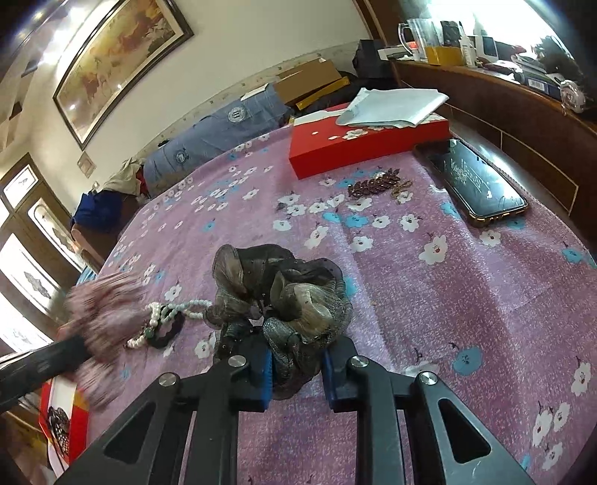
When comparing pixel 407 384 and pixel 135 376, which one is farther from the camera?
pixel 135 376

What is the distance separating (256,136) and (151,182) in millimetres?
1055

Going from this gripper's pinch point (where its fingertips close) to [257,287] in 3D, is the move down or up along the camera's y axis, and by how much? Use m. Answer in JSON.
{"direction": "up", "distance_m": 0.019}

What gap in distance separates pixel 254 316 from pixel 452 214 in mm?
167

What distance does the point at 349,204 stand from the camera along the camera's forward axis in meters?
0.229

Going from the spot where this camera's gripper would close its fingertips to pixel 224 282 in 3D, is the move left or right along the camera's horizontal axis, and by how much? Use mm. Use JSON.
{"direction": "left", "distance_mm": 45}

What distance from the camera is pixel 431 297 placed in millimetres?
134

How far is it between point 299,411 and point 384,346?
67mm

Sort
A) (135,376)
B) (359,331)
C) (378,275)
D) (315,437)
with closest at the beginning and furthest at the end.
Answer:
(315,437), (359,331), (378,275), (135,376)

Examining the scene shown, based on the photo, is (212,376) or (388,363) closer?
(212,376)

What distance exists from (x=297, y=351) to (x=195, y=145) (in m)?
1.762

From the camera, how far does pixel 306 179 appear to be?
0.299 metres

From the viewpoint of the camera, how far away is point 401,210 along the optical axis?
0.196m

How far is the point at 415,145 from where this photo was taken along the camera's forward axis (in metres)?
0.244

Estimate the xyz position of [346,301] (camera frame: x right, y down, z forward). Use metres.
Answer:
(0.023, 0.019, 0.098)

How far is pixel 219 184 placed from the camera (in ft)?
1.427

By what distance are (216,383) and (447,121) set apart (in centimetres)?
35.5

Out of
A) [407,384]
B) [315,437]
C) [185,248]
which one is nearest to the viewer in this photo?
[407,384]

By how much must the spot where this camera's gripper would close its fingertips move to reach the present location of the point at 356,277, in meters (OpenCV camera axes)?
(0.046, -0.021, 0.039)

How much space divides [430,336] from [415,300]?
0.094 feet

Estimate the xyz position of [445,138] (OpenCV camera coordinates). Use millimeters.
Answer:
(204, -162, 230)

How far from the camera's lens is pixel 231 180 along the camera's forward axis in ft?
1.375

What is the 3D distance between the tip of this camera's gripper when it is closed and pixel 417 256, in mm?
105

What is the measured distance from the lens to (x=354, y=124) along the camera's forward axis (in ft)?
0.908

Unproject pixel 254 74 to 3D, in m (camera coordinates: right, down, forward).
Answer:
(-0.291, -1.314, 1.243)

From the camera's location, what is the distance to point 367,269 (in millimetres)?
171

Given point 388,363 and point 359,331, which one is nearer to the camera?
point 388,363
